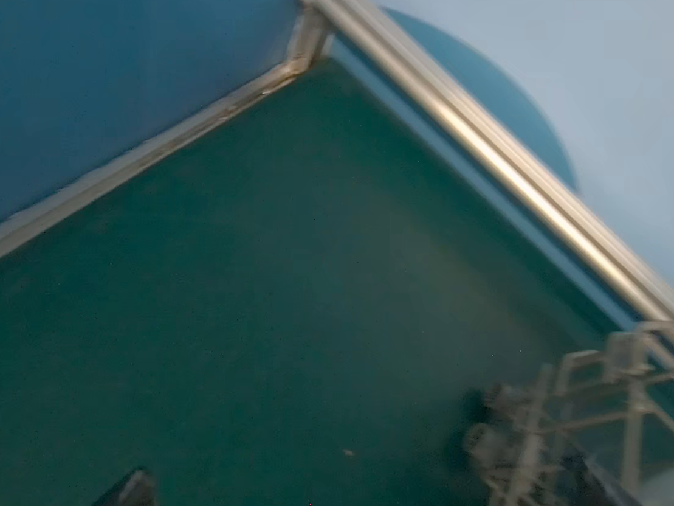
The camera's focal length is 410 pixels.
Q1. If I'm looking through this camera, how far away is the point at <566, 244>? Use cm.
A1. Looks like 42.0 centimetres.

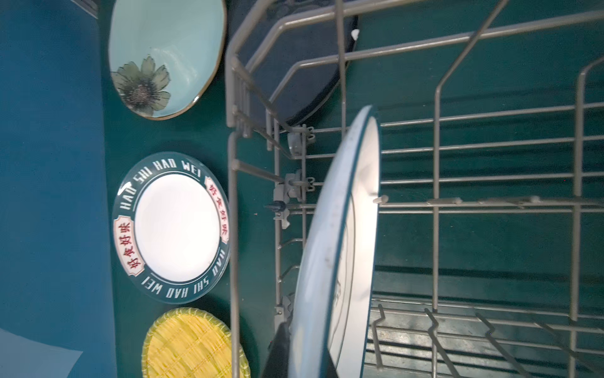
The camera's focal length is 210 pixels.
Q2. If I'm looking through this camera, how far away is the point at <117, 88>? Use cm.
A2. Looks like 30.6 centimetres.

